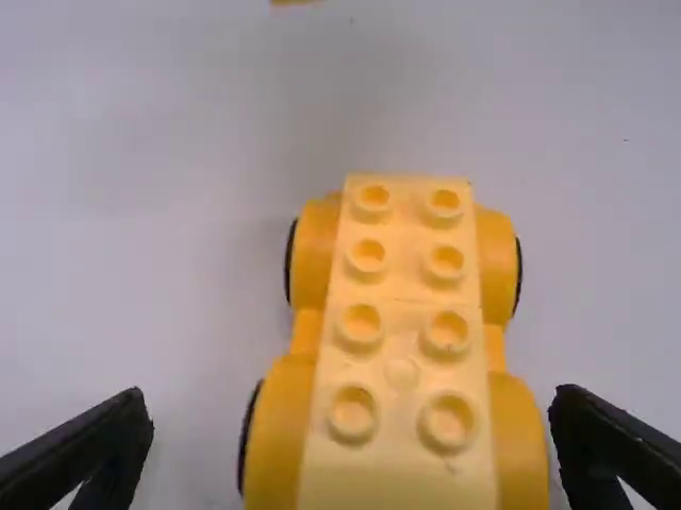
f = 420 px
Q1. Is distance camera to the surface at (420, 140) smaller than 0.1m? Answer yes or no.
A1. no

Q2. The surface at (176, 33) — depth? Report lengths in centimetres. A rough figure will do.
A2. about 23cm

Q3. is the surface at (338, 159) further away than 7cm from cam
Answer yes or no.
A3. yes

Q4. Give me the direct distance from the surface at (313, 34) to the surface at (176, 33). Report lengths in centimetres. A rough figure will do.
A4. about 8cm

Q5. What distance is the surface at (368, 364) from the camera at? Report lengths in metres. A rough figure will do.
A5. about 0.08m

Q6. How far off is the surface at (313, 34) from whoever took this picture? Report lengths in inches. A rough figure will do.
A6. about 9in

